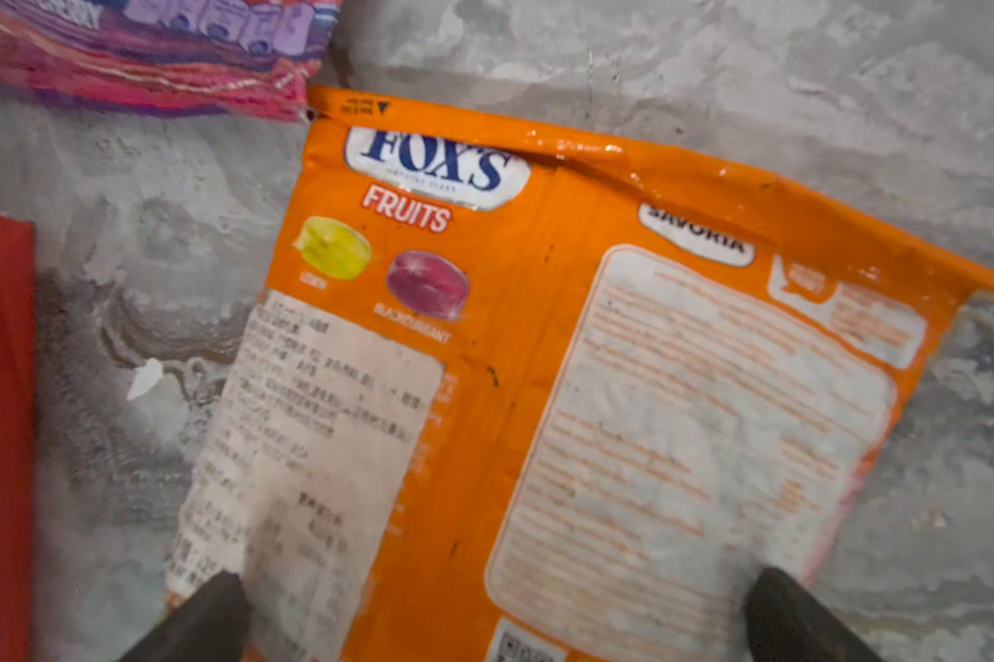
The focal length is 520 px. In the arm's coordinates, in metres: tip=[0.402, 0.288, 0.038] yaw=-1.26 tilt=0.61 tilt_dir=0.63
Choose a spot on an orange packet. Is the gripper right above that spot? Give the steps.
Orange packet: pixel (591, 372)
Where the gripper would land: (488, 599)
Offset right in the image ~ 0.019 m
Offset up in the image ~ 0.038 m
Image right, in the arm's axes = (cos(yaw), sin(yaw)) = (cos(-1.26), sin(-1.26)) = (0.306, -0.952)
Image up, in the arm's axes = (-sin(yaw), cos(yaw)) = (0.952, 0.306)
Move = offset right * image right + offset up * image up = 0.019 * (0.306, -0.952) + 0.038 * (0.952, 0.306) = (0.042, -0.006) m
Goal = tip + move = (0.402, 0.288) + (0.042, -0.006) = (0.444, 0.282) m
Distance to move = sqrt(0.042**2 + (-0.006)**2) = 0.042 m
Lined up (within 0.02 m)? 0.042 >= 0.02, so no
